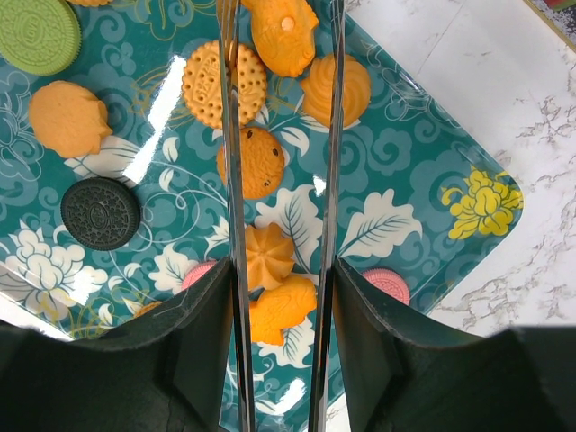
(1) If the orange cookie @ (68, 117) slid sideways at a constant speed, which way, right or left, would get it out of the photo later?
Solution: right
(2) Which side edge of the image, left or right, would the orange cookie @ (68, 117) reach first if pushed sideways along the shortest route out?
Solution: left
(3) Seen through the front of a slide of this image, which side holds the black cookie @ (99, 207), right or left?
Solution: left
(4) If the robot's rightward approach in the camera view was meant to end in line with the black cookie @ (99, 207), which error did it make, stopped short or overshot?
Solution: overshot
